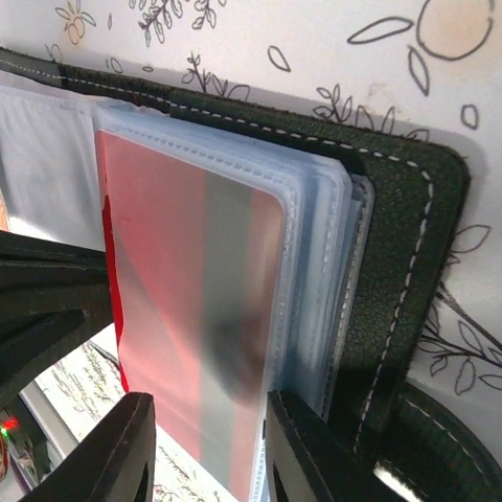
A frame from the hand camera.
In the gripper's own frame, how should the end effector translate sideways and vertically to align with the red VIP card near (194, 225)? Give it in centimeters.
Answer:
0.5 to the left, 3.9 up
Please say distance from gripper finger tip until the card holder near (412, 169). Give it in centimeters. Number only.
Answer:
6.2
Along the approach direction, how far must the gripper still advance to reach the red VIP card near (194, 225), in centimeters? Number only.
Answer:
1.0
